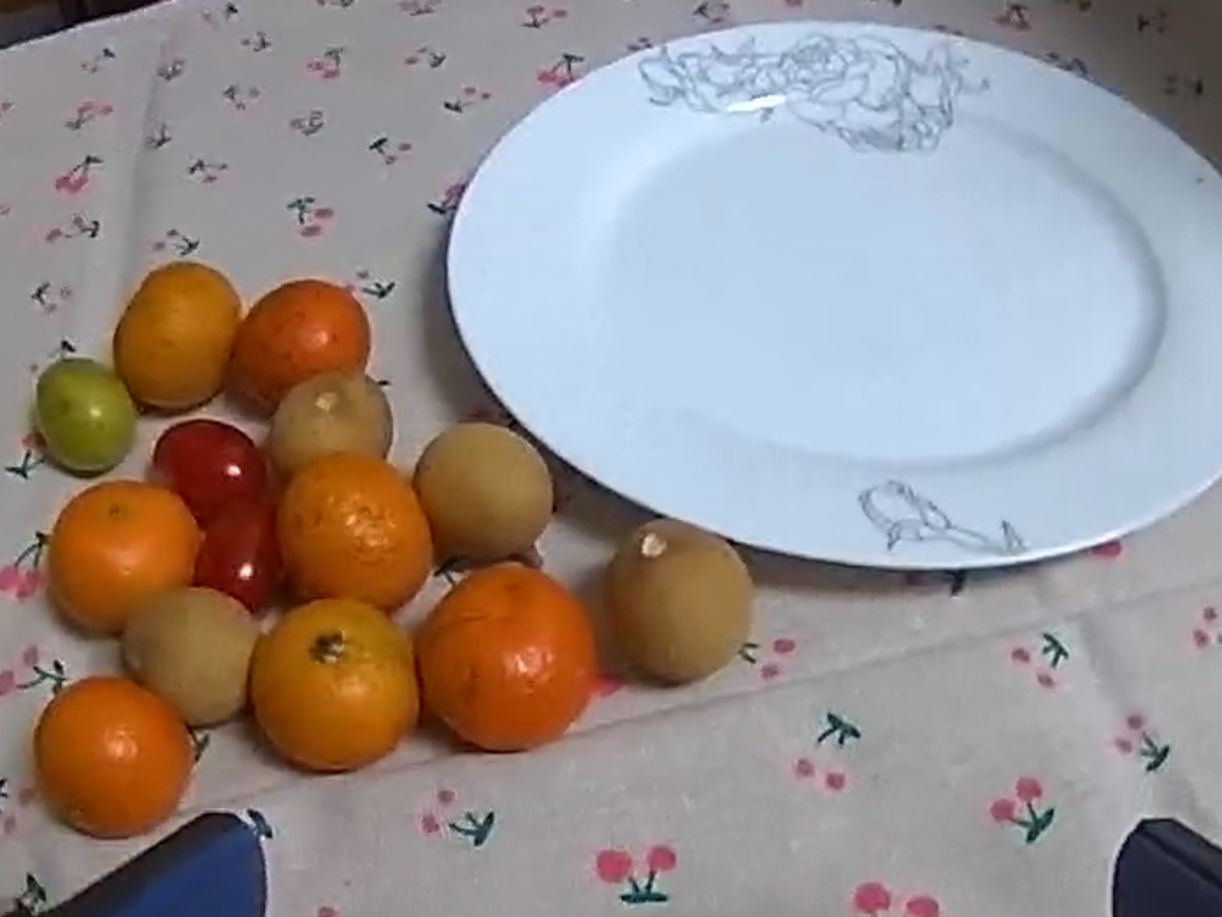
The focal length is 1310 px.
<question>Moving a pointer rightward across the image, is the tan fruit located at (682, 587) reached after the brown fruit located at (330, 413)?</question>
<answer>yes</answer>
<question>Cropping slivers off the image's upper edge, which object is lost sooner, the brown fruit located at (330, 413) or the tan fruit located at (682, 587)?</question>
<answer>the brown fruit</answer>
<question>If the image is rotated 180 degrees, which side of the brown fruit located at (330, 413) does the tan fruit located at (682, 587) end up on: left or right?</question>
<answer>left</answer>
<question>To push the plate located at (857, 294) off the farther of the photo's left and right edges, which side of it do I poke, left or right?</question>
<answer>right</answer>
